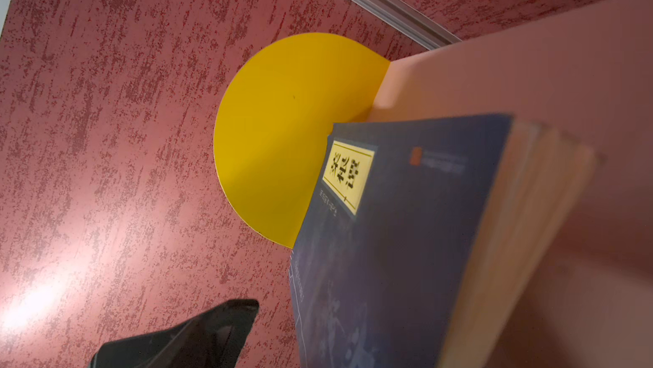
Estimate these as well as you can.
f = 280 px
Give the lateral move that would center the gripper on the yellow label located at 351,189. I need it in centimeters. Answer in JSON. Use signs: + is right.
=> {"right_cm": 2.6}
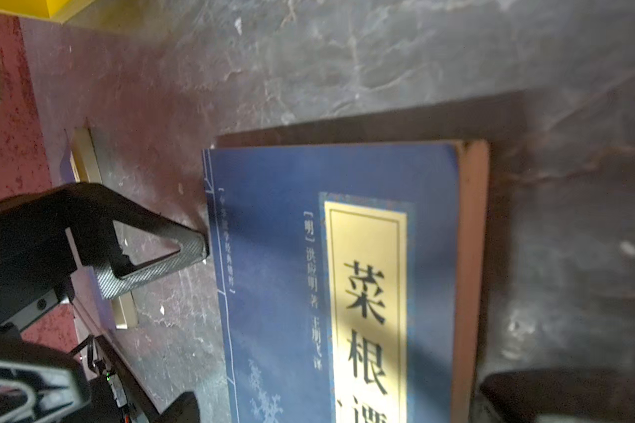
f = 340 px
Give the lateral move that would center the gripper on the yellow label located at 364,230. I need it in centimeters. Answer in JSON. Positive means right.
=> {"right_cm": 1.1}
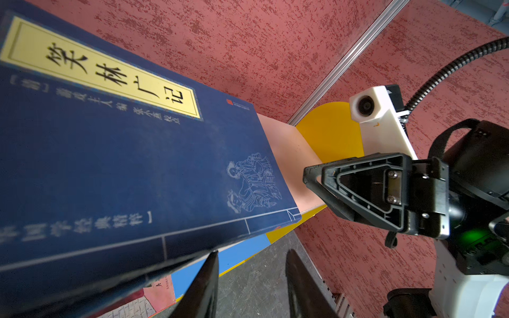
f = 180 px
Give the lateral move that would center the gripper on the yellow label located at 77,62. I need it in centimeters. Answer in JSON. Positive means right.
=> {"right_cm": -9.7}
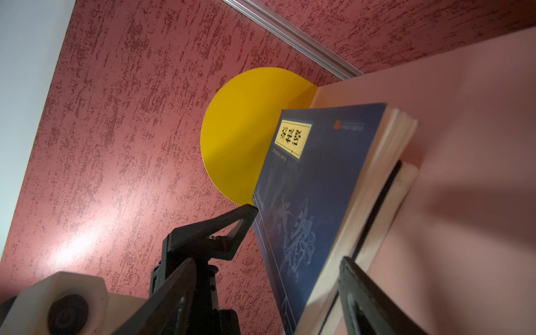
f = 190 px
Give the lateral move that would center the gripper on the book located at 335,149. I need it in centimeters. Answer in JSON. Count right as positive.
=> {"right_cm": 4.6}
